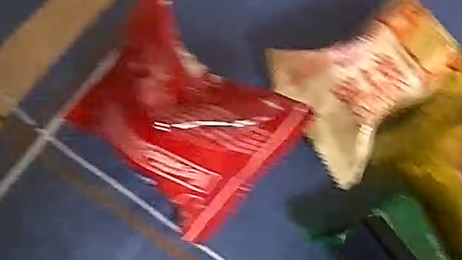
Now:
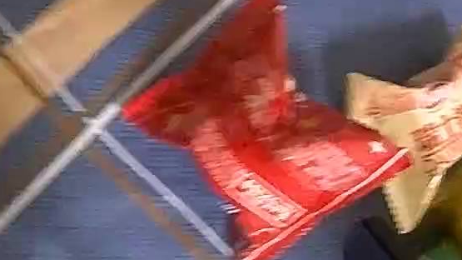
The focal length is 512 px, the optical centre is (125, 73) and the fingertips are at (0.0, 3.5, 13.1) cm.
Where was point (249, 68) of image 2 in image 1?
[140, 58]
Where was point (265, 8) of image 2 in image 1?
[149, 3]
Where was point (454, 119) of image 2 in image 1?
[375, 70]
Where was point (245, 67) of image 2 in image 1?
[137, 57]
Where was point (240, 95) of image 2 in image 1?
[132, 81]
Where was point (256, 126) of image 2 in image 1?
[148, 105]
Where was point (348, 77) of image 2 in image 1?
[266, 53]
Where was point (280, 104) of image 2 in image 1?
[178, 84]
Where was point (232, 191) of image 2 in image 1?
[148, 168]
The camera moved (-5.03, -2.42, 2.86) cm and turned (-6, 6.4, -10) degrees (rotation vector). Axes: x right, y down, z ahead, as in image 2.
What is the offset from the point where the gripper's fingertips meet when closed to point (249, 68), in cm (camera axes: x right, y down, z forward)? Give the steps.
In image 1: (140, 58)
Lens distortion: small
Without the rotation = (140, 58) rotated by (6, -6.4, 10) degrees = (90, 2)
Disparity in x = 90 - 249 = -159 px
Pixels from centre = 90 - 125 = -35 px
Depth = (focal length × move right - pixels from centre × move ahead) / disparity = (512 × (-5.03) - (-35) × 2.86) / (-159) = (-2575.36 - (-100.1)) / (-159) = -2475.26 / (-159) = 15.6 cm
Right of the camera = (x - centre x) × depth / focal length = (249 - 125) × 15.6 / 512 = 3.8 cm
Down from the camera = (y - centre y) × depth / focal length = (68 - 73) × 15.6 / 512 = -0.2 cm
From the fingertips = (right, down, depth) - fingertips = (3.8, -0.2, 15.6) - (0.0, 3.5, 13.1) = (3.8, -3.7, 2.5) cm
Would closing now pinch that exact spot? no
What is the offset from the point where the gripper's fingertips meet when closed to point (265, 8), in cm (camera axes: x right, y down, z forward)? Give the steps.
In image 1: (149, 3)
Lens distortion: small
Without the rotation = (149, 3) rotated by (6, -6.4, 10) degrees = (109, -52)
Disparity in x = 109 - 265 = -156 px
Pixels from centre = 109 - 125 = -16 px
Depth = (focal length × move right - pixels from centre × move ahead) / disparity = (512 × (-5.03) - (-16) × 2.86) / (-156) = (-2575.36 - (-45.76)) / (-156) = -2529.6 / (-156) = 16.2 cm
Right of the camera ≈ 4.6 cm
Down from the camera ≈ -2.1 cm
From the fingertips = (right, down, depth) - fingertips = (4.6, -2.1, 16.2) - (0.0, 3.5, 13.1) = (4.6, -5.6, 3.1) cm
Would closing now pinch that exact spot? no
